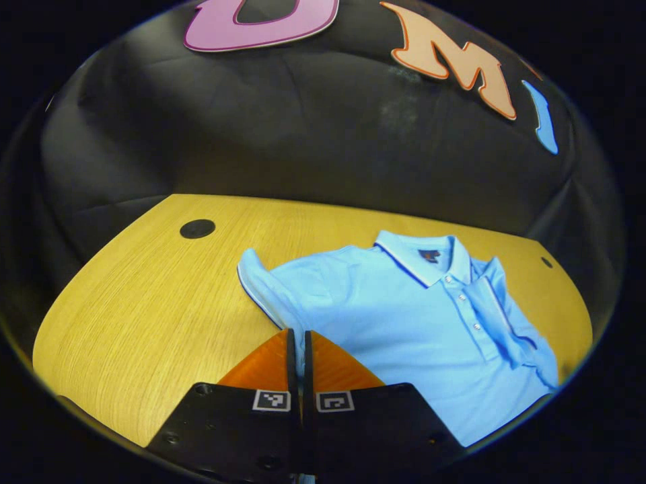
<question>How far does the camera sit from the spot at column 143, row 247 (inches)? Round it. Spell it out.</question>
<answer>nine inches</answer>
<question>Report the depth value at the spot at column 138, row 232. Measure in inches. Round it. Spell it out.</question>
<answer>ten inches</answer>
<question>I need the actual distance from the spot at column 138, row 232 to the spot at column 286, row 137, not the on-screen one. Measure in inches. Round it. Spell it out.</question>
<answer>twelve inches</answer>
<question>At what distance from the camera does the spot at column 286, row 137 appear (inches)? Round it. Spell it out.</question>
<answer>twelve inches</answer>
